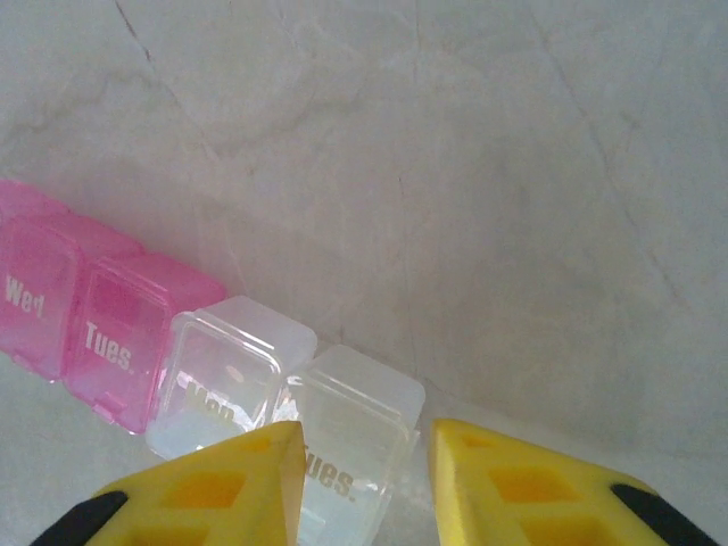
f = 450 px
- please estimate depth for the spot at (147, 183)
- About 0.124 meters.
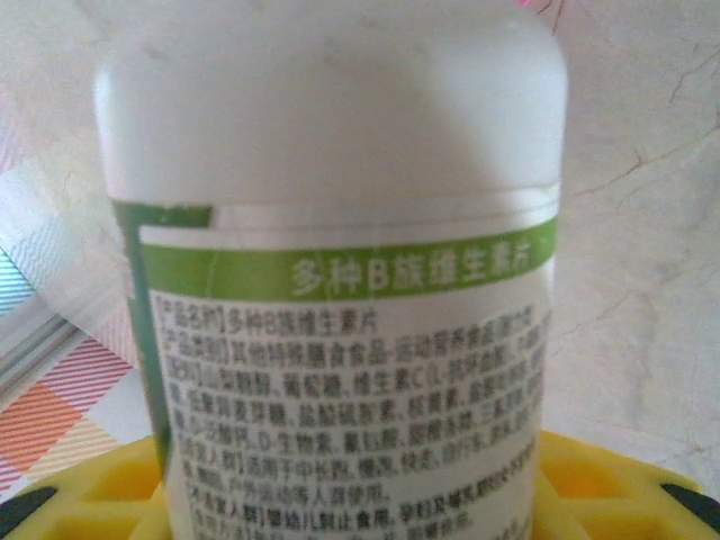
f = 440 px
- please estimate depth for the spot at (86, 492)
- About 0.061 meters.
